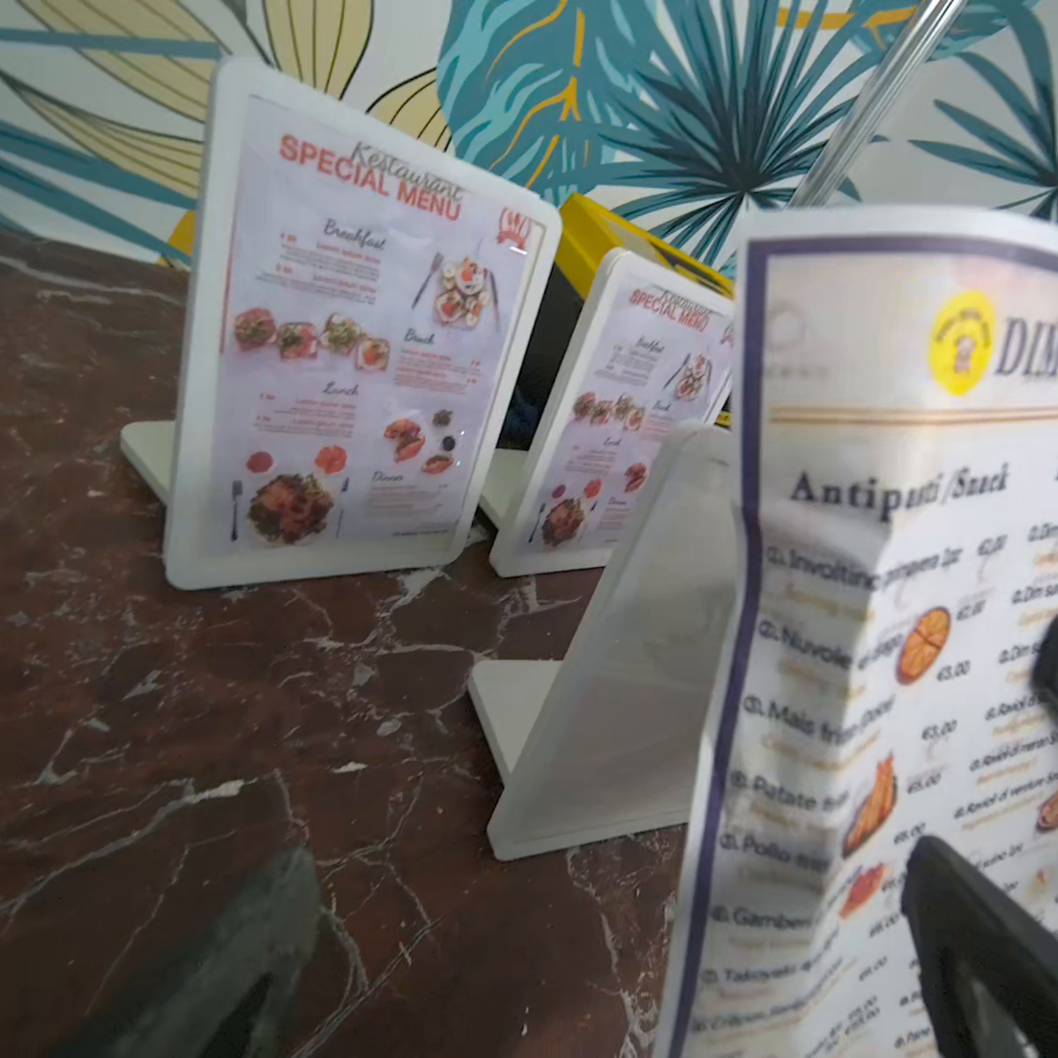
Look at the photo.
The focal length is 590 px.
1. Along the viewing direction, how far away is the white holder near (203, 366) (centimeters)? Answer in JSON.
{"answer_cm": 25.2}
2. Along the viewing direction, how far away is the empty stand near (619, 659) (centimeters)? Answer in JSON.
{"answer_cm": 26.2}
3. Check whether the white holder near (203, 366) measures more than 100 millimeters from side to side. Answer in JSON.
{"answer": true}
